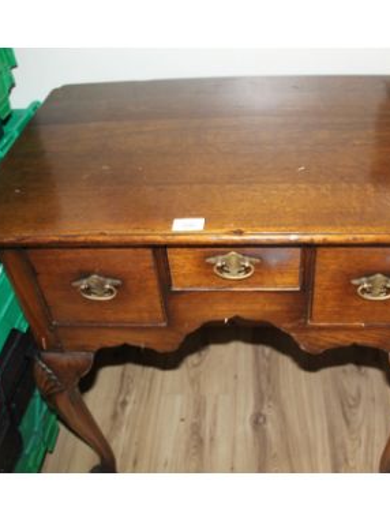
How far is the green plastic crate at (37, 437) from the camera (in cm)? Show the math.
Endpoints: (38, 391), (17, 472)
True size ≈ 23.2 cm
Size in the image = √((38 - 17)² + (472 - 391)²) = 84 px
Focal length ≈ 500 px
Depth = focal length · true size / size in the image = 500 · 23.2 / 84 = 138.1 cm
